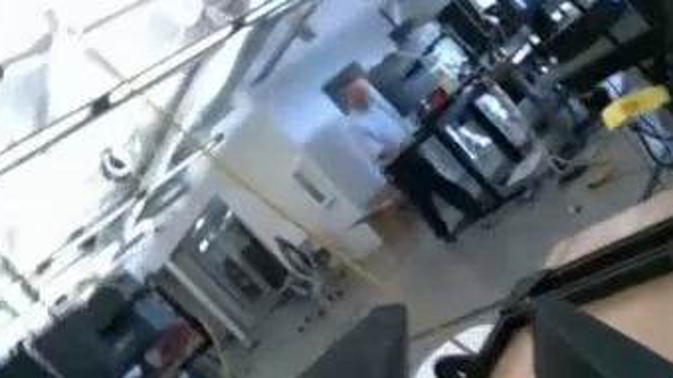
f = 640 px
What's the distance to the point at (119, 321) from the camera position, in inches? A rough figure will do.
142 inches, roughly.
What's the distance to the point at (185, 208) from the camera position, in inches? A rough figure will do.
221 inches, roughly.
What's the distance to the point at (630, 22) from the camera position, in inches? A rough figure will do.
39 inches, roughly.
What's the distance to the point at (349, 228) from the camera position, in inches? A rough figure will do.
223 inches, roughly.
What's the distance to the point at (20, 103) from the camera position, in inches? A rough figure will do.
193 inches, roughly.
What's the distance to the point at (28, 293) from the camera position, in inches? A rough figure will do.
192 inches, roughly.
